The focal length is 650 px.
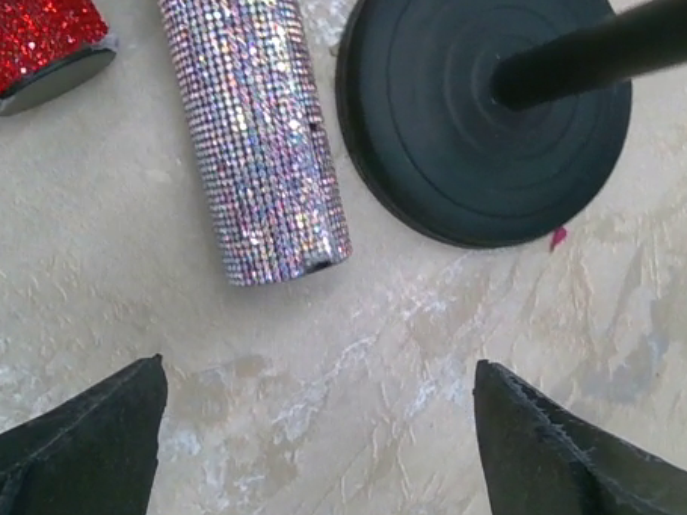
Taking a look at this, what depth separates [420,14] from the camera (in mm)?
209

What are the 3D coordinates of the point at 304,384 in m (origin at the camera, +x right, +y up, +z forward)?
(-0.013, -0.043, 0.221)

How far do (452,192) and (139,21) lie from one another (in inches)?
4.40

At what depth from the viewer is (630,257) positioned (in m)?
0.256

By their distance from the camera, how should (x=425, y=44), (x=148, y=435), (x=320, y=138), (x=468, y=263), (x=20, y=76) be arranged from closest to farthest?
(x=148, y=435) < (x=20, y=76) < (x=320, y=138) < (x=425, y=44) < (x=468, y=263)

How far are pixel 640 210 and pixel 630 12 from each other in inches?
4.82

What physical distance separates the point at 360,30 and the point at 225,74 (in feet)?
0.183

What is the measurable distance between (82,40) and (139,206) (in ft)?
0.179

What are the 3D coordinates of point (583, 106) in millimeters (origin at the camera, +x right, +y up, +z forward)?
(84, 53, 226)

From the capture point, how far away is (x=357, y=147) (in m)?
0.213

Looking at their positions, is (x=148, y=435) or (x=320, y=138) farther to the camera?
(x=320, y=138)

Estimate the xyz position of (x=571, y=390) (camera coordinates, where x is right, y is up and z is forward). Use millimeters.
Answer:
(90, -52, 252)

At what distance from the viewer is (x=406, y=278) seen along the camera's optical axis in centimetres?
22.9

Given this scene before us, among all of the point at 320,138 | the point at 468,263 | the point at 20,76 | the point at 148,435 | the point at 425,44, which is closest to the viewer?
the point at 148,435

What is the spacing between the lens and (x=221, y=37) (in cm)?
17.1

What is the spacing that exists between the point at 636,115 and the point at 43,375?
0.764 ft

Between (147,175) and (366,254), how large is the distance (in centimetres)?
7.6

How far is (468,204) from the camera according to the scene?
21.7 cm

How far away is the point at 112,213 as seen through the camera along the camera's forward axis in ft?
0.656

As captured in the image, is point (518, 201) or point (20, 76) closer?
point (20, 76)

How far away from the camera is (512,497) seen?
0.112 meters

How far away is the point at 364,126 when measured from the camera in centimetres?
20.8

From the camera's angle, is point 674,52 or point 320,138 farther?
point 320,138
